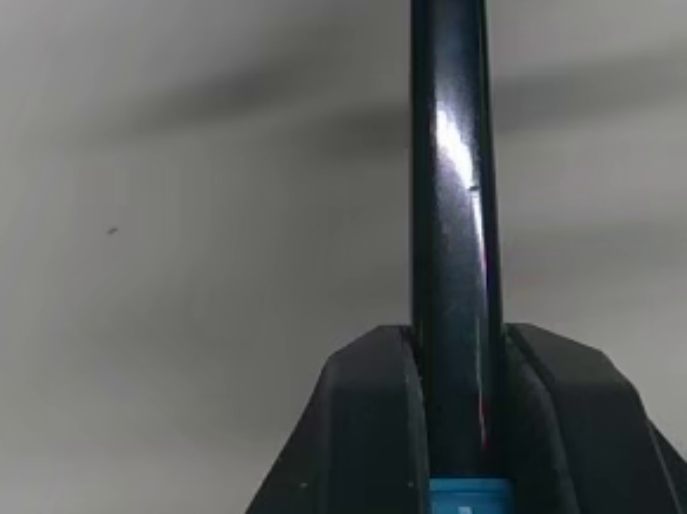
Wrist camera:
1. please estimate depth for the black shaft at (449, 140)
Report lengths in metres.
0.102 metres
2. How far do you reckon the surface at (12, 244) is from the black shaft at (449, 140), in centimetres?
15.8 centimetres
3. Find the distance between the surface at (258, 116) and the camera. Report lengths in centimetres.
21.7 centimetres
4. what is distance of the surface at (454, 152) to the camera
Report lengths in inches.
4.0 inches
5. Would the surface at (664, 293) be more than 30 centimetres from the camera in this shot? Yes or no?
no
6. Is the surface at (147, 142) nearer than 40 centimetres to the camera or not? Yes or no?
yes
